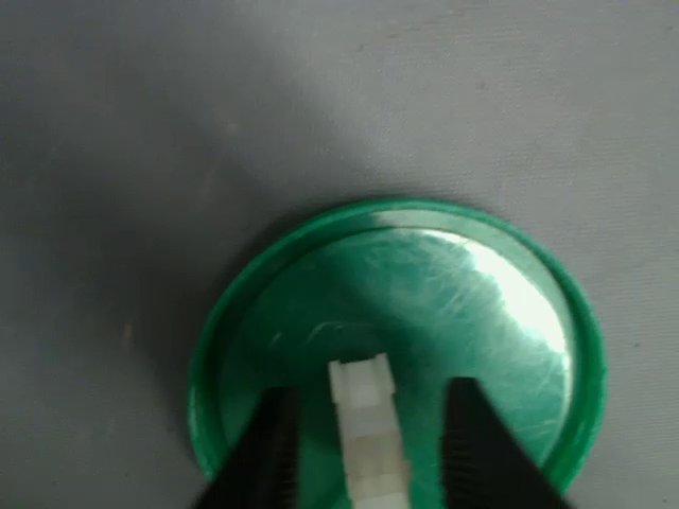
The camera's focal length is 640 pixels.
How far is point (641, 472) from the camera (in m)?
0.159
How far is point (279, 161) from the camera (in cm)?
13.3
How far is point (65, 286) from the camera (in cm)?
13.9
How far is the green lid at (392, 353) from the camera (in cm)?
14.2
